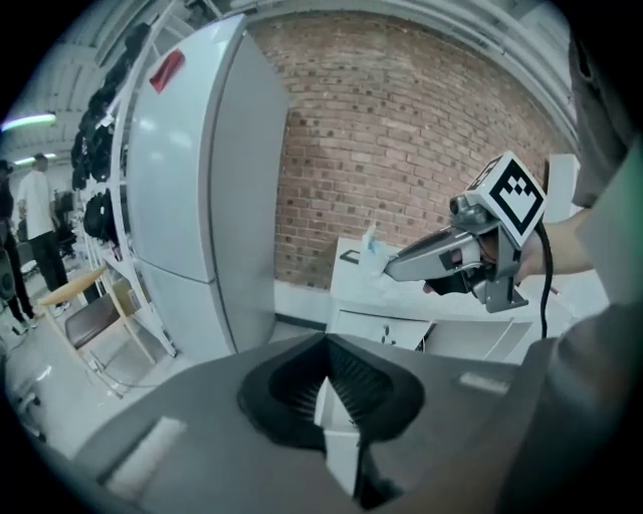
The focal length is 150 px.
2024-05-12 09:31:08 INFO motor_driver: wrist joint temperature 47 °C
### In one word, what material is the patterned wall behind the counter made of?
Brick

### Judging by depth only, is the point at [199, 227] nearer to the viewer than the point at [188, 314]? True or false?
True

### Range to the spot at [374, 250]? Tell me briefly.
Roughly 0.152 metres from the viewpoint.

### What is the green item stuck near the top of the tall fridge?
The item there is red, not green

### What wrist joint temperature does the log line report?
47 °C

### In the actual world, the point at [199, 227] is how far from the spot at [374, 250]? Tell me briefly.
It comes to 0.422 metres.

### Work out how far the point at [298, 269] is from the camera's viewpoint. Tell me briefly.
It's 1.011 metres away.

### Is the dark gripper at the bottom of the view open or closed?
It looks closed

